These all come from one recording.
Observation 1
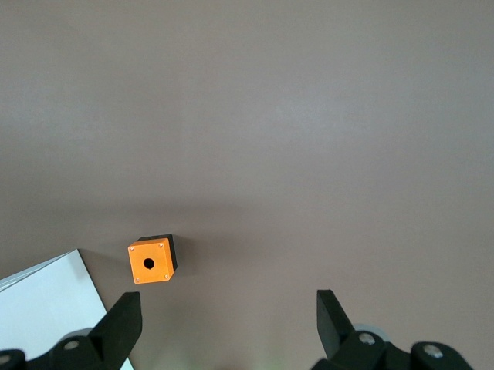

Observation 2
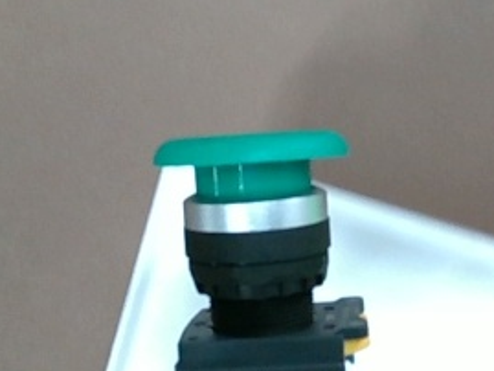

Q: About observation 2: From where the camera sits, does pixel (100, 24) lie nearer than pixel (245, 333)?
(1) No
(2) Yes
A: 1
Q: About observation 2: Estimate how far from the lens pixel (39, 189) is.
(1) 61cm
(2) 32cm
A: 2
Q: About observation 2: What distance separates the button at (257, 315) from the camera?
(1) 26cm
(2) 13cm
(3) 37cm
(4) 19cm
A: 2
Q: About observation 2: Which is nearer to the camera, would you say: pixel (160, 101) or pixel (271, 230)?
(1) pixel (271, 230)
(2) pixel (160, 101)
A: 1
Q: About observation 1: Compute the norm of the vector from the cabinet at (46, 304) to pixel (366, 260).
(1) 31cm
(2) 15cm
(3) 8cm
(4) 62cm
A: 4
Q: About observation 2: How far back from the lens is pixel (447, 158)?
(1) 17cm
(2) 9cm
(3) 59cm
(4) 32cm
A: 4
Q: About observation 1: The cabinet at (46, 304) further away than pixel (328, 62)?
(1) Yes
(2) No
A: 2
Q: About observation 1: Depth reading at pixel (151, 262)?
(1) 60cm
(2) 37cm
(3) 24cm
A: 1
